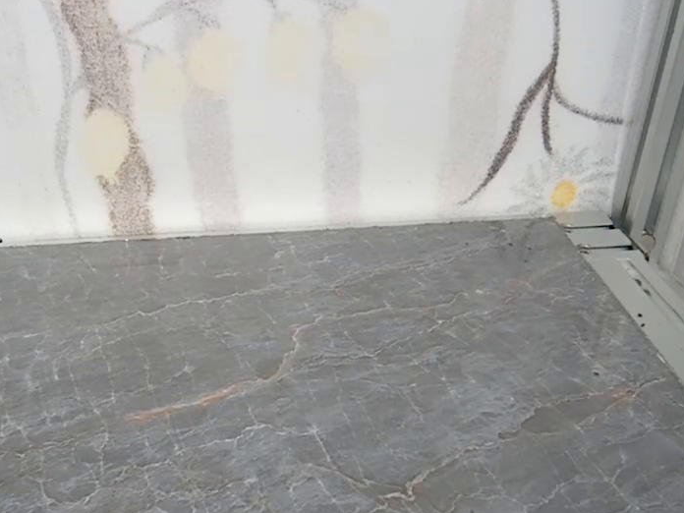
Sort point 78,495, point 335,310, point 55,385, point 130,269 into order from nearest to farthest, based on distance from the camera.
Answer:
point 78,495 → point 55,385 → point 335,310 → point 130,269

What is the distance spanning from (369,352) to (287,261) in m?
0.104

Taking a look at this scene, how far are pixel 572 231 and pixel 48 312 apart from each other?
0.361 meters

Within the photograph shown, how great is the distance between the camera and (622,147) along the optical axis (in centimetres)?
52.5

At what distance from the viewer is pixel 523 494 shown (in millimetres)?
273

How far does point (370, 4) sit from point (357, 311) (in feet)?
0.665

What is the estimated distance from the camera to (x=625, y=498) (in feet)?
0.899

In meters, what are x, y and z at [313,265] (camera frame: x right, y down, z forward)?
(-0.019, 0.007, 0.428)

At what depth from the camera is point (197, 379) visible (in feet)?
1.088

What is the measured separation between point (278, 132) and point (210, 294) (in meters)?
0.143

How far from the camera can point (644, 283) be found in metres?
0.439

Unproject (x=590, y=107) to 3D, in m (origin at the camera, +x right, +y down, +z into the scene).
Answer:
(0.177, -0.098, 0.511)

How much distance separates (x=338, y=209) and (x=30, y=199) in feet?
0.762

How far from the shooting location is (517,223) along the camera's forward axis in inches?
18.82

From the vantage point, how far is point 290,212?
1.691 ft

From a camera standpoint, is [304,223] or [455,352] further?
[304,223]

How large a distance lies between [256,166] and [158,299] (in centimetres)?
14.4

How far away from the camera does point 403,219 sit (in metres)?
0.527

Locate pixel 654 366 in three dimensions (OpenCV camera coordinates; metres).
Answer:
(0.156, 0.053, 0.348)

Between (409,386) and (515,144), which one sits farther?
(515,144)

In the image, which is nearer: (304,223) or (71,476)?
(71,476)

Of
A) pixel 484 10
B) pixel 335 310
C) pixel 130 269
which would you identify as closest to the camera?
pixel 335 310

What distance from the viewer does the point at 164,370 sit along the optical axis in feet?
1.107
